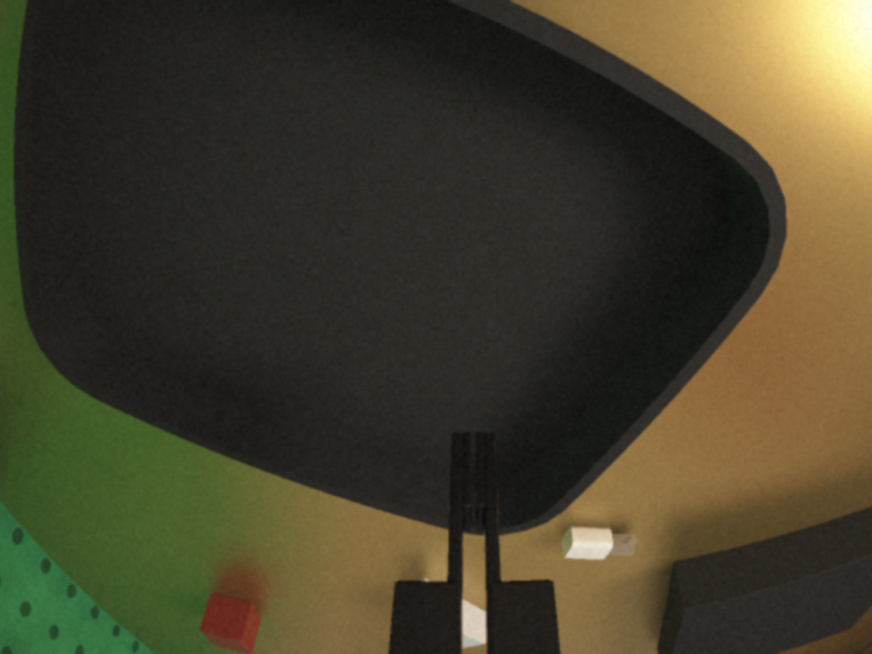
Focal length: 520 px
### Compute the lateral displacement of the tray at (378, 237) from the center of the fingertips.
Left: 3 centimetres

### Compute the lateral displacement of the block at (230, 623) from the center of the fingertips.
Left: 18 centimetres

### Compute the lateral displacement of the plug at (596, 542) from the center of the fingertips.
Right: 6 centimetres

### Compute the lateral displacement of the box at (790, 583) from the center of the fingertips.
Right: 19 centimetres

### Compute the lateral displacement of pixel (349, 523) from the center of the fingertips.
Left: 7 centimetres

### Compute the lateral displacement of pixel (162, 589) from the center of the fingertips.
Left: 27 centimetres

